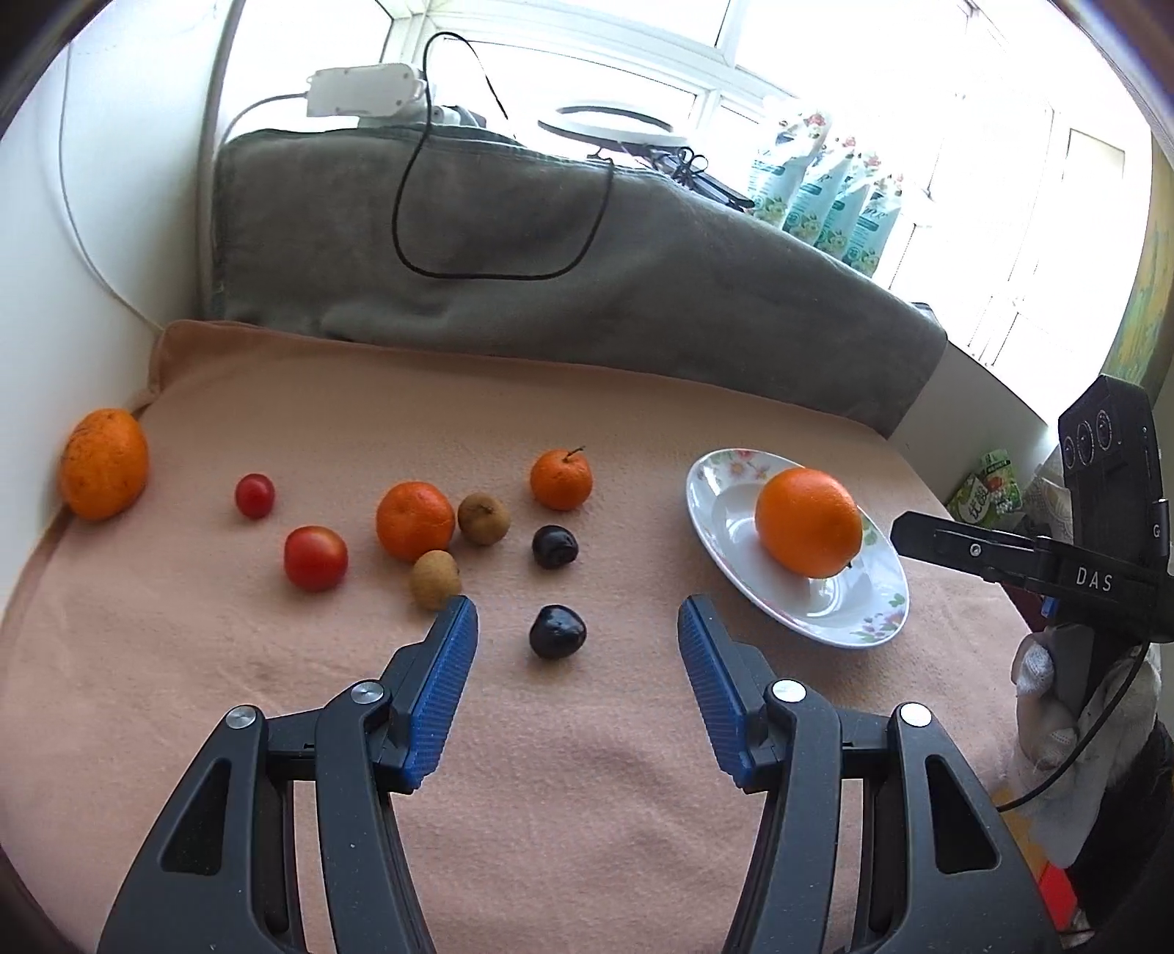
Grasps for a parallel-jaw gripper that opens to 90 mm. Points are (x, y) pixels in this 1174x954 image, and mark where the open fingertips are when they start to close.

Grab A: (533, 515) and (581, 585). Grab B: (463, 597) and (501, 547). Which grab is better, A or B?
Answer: A

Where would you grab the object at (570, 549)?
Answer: [[508, 576], [590, 529]]

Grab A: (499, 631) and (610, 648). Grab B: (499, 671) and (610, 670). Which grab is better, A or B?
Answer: A

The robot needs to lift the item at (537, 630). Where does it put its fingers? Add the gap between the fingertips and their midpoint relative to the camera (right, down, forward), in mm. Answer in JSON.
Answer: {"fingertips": [[554, 602], [555, 679]], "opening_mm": 41, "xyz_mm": [-11, 68, 196]}

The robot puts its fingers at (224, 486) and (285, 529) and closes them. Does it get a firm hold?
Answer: Yes

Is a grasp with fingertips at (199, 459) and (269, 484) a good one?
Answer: No

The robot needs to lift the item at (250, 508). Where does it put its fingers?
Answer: [[220, 515], [291, 489]]

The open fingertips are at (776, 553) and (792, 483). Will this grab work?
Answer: Yes

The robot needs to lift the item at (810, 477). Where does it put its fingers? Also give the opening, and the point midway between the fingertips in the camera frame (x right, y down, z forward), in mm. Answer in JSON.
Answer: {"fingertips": [[761, 481], [857, 568]], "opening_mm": 89, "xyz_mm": [150, 23, 267]}

